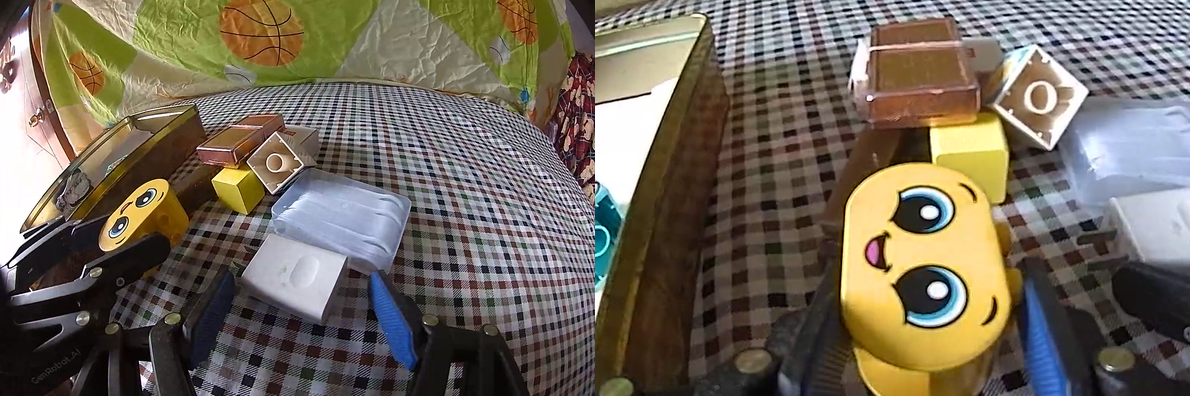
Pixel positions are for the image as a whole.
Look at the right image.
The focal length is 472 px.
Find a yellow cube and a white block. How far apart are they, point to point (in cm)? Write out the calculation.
Yellow cube: at (973, 150), depth ≈ 17.3 cm
White block: at (1038, 96), depth ≈ 18.9 cm
Offset in the image plane ≈ 3.6 cm
Depth offset = 18.9 - 17.3 = 1.6 cm
Total distance = √(offset in the image plane² + depth offset²) = √(3.6² + 1.6²) = 3.9 cm
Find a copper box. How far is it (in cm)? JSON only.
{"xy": [918, 80], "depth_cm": 17.9}
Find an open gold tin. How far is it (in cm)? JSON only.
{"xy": [672, 181], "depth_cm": 14.8}
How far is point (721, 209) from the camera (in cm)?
18.5
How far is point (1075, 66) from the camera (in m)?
0.281
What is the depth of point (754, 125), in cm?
23.2
